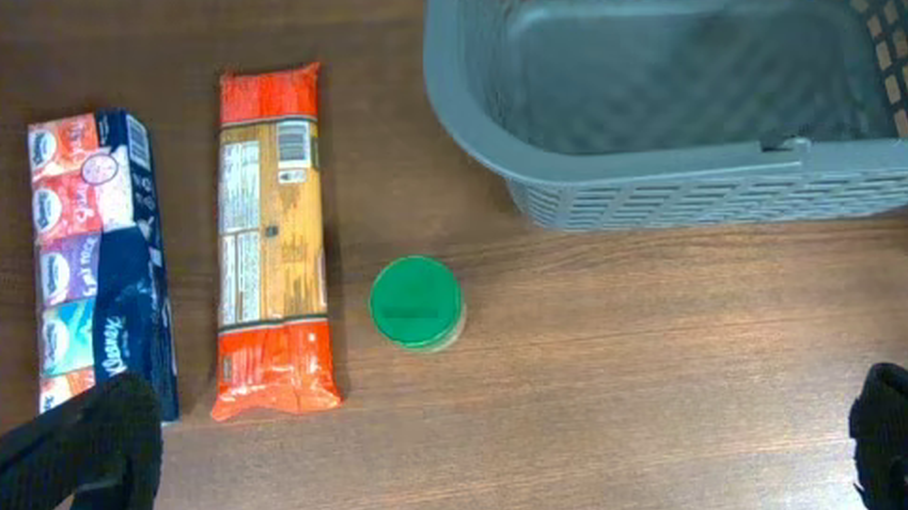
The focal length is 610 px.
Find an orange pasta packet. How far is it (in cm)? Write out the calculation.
Position in the image: (273, 328)
Edges: (253, 76), (276, 408)
Span in the image = √((276 - 253)² + (408 - 76)²) = 333 px
Real span ≈ 29.2 cm
Depth = focal length · real span / span in the image = 610 · 29.2 / 333 = 53.5 cm
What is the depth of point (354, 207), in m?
0.552
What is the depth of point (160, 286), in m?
0.504
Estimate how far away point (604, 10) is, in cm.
59.0
